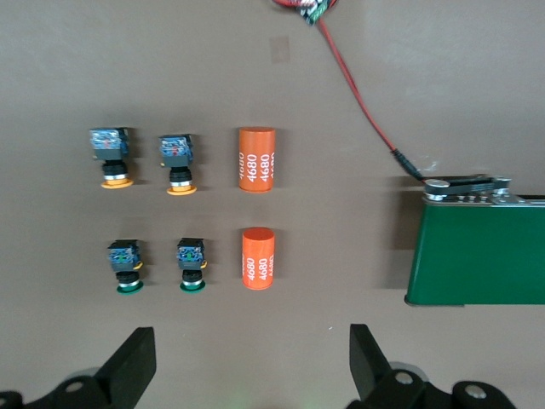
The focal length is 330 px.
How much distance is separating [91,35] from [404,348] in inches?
26.39

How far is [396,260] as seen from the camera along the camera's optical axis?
1.694 ft

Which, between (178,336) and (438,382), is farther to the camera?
(438,382)

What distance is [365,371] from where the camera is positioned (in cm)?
12.2

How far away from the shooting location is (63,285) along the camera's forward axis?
52.7 centimetres

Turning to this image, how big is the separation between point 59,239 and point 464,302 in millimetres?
601

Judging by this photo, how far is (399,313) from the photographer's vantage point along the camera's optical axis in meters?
0.555

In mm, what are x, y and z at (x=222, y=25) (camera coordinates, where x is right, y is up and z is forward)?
(-63, 219, 394)

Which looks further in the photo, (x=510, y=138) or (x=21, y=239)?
(x=21, y=239)

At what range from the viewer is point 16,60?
1.326 feet

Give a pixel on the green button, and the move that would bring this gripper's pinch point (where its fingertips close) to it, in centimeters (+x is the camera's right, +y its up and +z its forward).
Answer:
[128,266], offset (-20.5, -2.3, 31.7)

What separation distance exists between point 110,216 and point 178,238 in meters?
0.103

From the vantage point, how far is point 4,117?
1.407 ft

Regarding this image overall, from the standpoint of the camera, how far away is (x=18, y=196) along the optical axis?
469 mm

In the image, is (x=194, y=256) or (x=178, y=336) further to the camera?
(x=178, y=336)

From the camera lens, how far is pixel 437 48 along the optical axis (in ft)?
1.330

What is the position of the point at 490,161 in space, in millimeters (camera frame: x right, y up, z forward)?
(302, 66, 459)

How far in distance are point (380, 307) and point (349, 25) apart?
42.5cm
